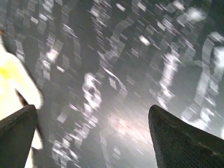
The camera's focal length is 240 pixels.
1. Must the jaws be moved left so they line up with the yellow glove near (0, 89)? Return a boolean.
True
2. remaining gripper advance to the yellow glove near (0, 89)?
About 168 millimetres
